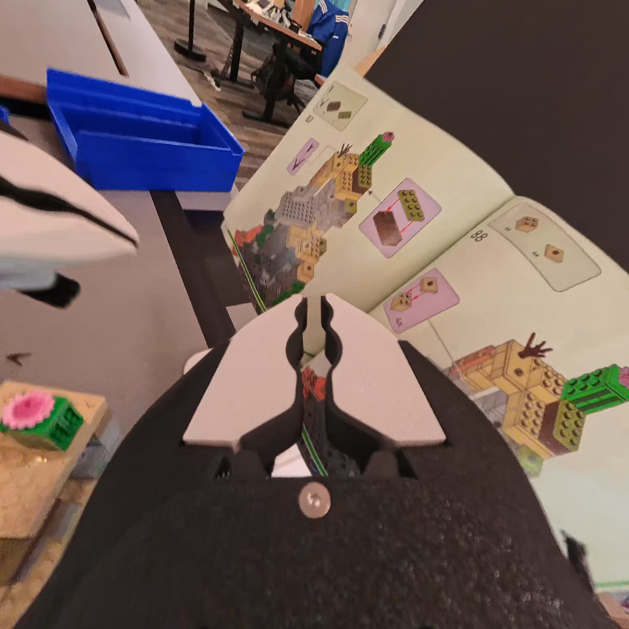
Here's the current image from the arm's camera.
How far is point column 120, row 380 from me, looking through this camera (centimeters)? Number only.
31.4
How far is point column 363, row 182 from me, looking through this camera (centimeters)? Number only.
19.8
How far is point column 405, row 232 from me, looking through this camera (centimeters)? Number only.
17.5
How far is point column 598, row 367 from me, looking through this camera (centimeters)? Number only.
11.4
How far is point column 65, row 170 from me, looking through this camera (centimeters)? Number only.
12.0
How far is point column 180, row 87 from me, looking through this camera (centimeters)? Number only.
74.6
